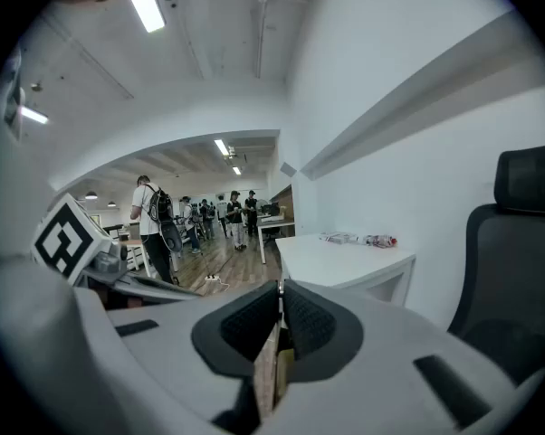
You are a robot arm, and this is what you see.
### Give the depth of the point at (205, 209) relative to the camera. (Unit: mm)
4736 mm

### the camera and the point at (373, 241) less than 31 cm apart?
No

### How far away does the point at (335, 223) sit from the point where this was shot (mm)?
1250 mm

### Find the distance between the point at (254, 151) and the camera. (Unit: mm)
3961 mm

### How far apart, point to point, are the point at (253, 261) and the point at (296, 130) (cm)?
240 cm

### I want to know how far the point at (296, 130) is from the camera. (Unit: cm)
156 cm

